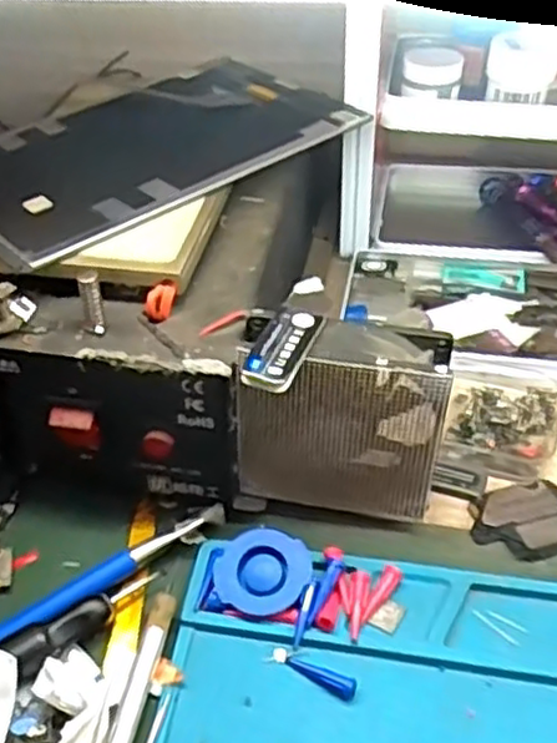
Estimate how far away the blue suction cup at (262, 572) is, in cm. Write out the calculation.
Opposite edges: (212, 572), (313, 572)
Real size: about 4.0 cm
Apparent size = 313 - 212 = 101 px
Focal length: about 820 px
Depth = focal length * real size / apparent size = 820 * 4.0 / 101 = 32.5 cm
